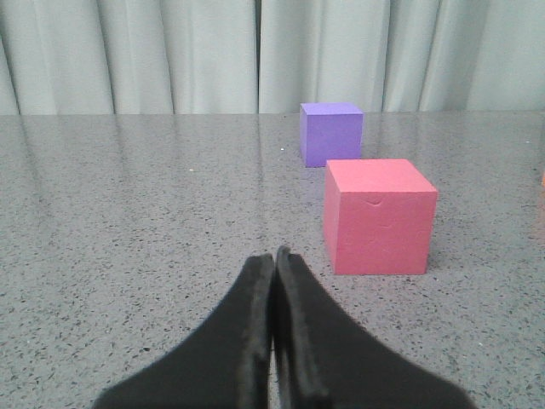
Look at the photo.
Q: I'm wondering how far the purple cube at (330, 133) is from the pink cube at (378, 216). Measure in centimetres.
A: 20.7
Q: How big is the depth gap between the surface at (335, 31) and the pink cube at (378, 216) in centimetres?
A: 41.0
Q: Looking at this photo, what's the depth of the purple cube at (330, 133) in centimetres?
A: 44.9
